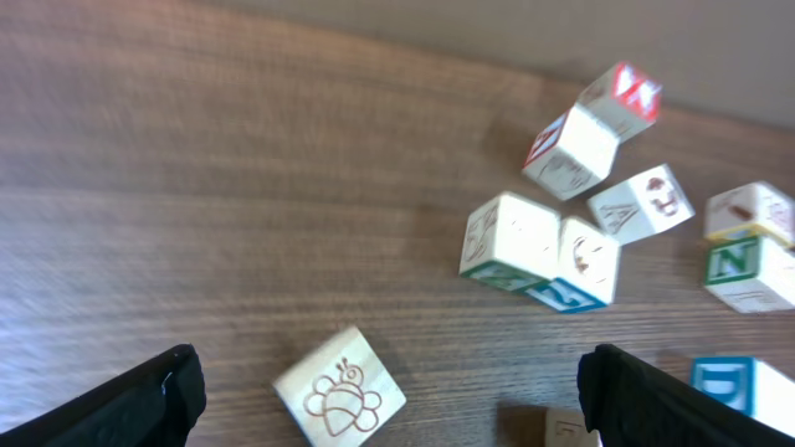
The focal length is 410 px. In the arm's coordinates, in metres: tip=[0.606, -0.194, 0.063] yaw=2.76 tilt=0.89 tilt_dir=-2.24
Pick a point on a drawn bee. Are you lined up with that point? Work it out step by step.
Drawn bee: at (338, 402)
Going straight down, the gripper lands at: (353, 372)
Gap right in the picture ≈ -0.004 m
Gap up in the picture ≈ -0.009 m
Picture right, in the arm's axes = (cos(yaw), sin(yaw)) = (cos(2.76), sin(2.76)) = (-0.928, 0.372)
Picture up, in the arm's axes = (-sin(yaw), cos(yaw)) = (-0.372, -0.928)
Move = gap right × picture right + gap up × picture up = -0.004 × (-0.928, 0.372) + (-0.009) × (-0.372, -0.928) = (0.007, 0.007) m
New position = tip + move = (0.606, -0.194) + (0.007, 0.007) = (0.613, -0.187) m
Length of the move = √(0.007² + 0.007²) = 0.010 m
Lined up (within 0.02 m)? 0.010 < 0.02, so yes
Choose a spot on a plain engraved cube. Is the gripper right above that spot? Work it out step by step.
Plain engraved cube: at (573, 149)
Going straight down, the gripper lands at: (353, 372)
Gap right in the picture ≈ 0.105 m
Gap up in the picture ≈ 0.106 m
Picture right, in the arm's axes = (cos(yaw), sin(yaw)) = (cos(2.76), sin(2.76)) = (-0.928, 0.372)
Picture up, in the arm's axes = (-sin(yaw), cos(yaw)) = (-0.372, -0.928)
Move = gap right × picture right + gap up × picture up = 0.105 × (-0.928, 0.372) + 0.106 × (-0.372, -0.928) = (-0.137, -0.059) m
New position = tip + move = (0.606, -0.194) + (-0.137, -0.059) = (0.469, -0.253) m
Length of the move = √((-0.137)² + (-0.059)²) = 0.149 m
Lined up (within 0.02 m)? 0.149 ≥ 0.02, so no
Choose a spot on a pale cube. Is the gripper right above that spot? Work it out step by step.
Pale cube: at (622, 94)
Going straight down, the gripper lands at: (353, 372)
Gap right in the picture ≈ 0.144 m
Gap up in the picture ≈ 0.147 m
Picture right, in the arm's axes = (cos(yaw), sin(yaw)) = (cos(2.76), sin(2.76)) = (-0.928, 0.372)
Picture up, in the arm's axes = (-sin(yaw), cos(yaw)) = (-0.372, -0.928)
Move = gap right × picture right + gap up × picture up = 0.144 × (-0.928, 0.372) + 0.147 × (-0.372, -0.928) = (-0.188, -0.083) m
New position = tip + move = (0.606, -0.194) + (-0.188, -0.083) = (0.418, -0.277) m
Length of the move = √((-0.188)² + (-0.083)²) = 0.206 m
Lined up (within 0.02 m)? 0.206 ≥ 0.02, so no
